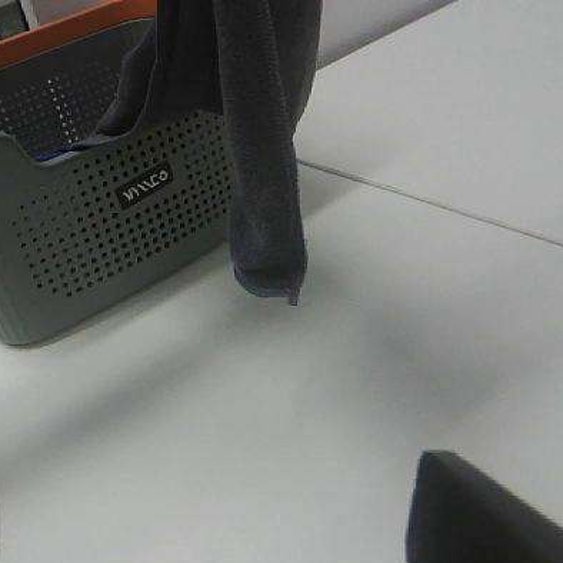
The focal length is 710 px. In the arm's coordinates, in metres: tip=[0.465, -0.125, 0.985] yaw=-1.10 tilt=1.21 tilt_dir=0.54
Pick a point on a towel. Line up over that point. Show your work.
Towel: at (265, 129)
Going straight down, the gripper lands: below the picture
Offset right in the picture ≈ 0.025 m
Offset up in the picture ≈ 0.241 m
Picture right, in the arm's axes = (cos(yaw), sin(yaw)) = (cos(-1.10), sin(-1.10)) = (0.454, -0.891)
Picture up, in the arm's axes = (-sin(yaw), cos(yaw)) = (0.891, 0.454)
Move = offset right × picture right + offset up × picture up = 0.025 × (0.454, -0.891) + 0.241 × (0.891, 0.454) = (0.226, 0.087) m
Target = tip + move = (0.465, -0.125) + (0.226, 0.087) = (0.691, -0.038) m
Distance to move = √(0.226² + 0.087²) = 0.242 m
Already lined up (within 0.02 m)? 0.242 ≥ 0.02, so no
